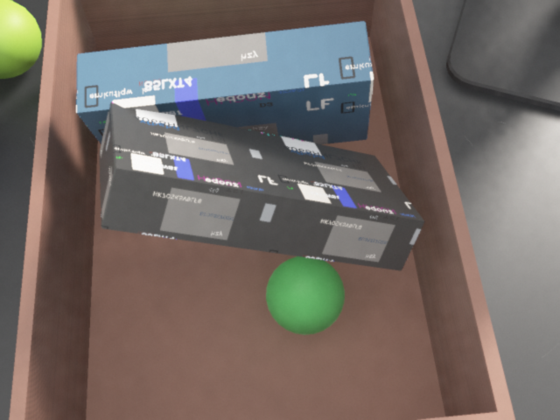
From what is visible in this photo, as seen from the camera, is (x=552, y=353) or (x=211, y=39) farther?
(x=552, y=353)

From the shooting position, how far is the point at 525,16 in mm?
635

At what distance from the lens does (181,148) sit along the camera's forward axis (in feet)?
1.300

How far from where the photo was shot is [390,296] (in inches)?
20.29

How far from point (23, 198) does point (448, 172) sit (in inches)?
13.39

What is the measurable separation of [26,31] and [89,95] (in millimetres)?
206

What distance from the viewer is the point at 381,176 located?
0.456 meters

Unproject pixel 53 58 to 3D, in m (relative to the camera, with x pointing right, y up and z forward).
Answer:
(-0.155, 0.104, 0.479)

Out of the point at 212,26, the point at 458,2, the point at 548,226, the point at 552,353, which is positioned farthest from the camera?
the point at 458,2

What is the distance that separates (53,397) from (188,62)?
21.6 cm

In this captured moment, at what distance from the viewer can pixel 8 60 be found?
586 mm

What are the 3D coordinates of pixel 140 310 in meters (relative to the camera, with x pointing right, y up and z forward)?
(-0.103, -0.074, 0.514)

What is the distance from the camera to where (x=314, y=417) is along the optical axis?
47.4 cm

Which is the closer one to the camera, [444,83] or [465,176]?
[465,176]

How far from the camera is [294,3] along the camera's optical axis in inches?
23.29

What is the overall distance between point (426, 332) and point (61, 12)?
0.351 metres

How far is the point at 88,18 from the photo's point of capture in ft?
1.923
